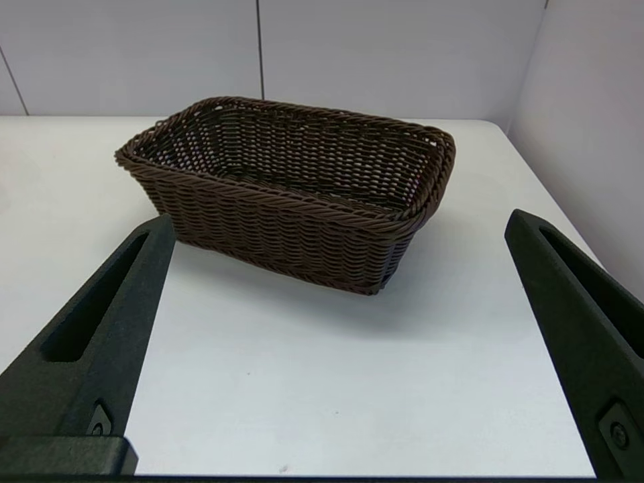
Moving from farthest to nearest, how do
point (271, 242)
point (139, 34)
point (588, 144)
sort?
point (139, 34)
point (588, 144)
point (271, 242)

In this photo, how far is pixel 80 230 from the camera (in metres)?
0.450

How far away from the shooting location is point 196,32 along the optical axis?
1.983 feet

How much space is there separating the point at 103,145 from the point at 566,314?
645 millimetres

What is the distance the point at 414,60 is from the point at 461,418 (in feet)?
1.654

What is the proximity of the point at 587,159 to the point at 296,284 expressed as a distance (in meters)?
0.354

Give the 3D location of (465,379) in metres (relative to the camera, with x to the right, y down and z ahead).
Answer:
(0.104, 0.101, 0.320)

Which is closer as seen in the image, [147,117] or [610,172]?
[610,172]

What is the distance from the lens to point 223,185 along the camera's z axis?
0.344 meters

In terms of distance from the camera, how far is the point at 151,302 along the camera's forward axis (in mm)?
104

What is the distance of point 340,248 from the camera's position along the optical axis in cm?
34.5

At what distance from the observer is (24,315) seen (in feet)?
1.168

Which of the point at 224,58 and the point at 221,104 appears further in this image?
the point at 224,58

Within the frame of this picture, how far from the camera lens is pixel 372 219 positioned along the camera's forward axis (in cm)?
31.1

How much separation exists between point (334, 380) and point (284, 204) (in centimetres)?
13.5

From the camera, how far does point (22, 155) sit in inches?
22.86

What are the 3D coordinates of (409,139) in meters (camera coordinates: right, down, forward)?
(0.088, -0.104, 0.447)

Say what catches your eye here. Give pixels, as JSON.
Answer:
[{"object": "dark brown basket", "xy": [288, 182]}]
